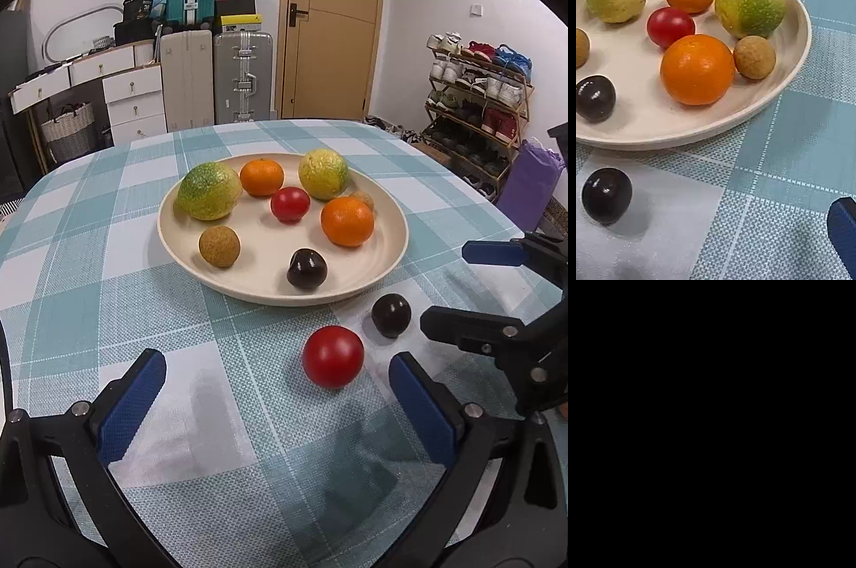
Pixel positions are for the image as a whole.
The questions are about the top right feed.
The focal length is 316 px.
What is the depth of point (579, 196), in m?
0.152
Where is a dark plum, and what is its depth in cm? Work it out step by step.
Location: (607, 195)
Opposite edges: (588, 176), (625, 213)
Span in pixels = √((625 − 588)² + (213 − 176)²) = 52 px
True span ≈ 2.3 cm
Distance = focal length × true span / span in pixels = 316 × 2.3 / 52 = 14.0 cm
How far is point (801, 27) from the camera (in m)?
0.189
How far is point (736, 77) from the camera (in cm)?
19.1
